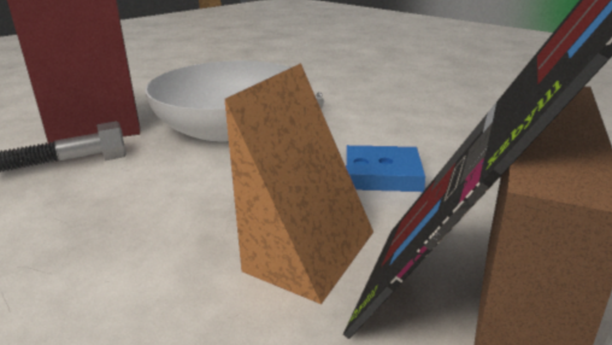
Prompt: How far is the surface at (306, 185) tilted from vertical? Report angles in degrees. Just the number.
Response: 26

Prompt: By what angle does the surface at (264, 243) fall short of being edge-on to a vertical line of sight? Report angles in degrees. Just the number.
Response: 0

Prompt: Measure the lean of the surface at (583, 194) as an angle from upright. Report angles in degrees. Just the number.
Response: 90

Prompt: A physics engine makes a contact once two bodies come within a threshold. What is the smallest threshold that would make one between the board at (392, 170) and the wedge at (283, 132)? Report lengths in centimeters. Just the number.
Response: 4.3

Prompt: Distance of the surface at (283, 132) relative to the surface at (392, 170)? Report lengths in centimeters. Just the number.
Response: 13.9

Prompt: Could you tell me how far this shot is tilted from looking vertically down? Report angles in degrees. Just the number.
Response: 61

